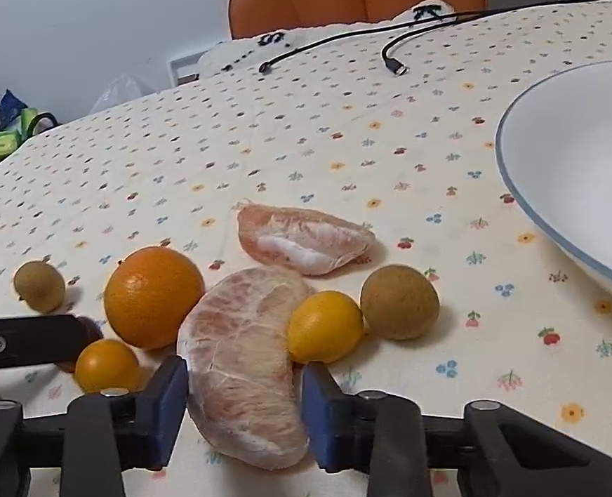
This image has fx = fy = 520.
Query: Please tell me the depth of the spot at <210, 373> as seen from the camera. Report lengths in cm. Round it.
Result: 14 centimetres
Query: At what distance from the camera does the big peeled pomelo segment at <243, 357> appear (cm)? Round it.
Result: 15 centimetres
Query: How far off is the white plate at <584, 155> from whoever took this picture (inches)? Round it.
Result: 9 inches
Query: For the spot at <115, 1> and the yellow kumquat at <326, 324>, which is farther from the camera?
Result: The spot at <115, 1>
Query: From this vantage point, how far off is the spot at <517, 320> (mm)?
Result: 175 millimetres
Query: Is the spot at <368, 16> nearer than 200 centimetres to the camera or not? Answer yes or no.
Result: Yes
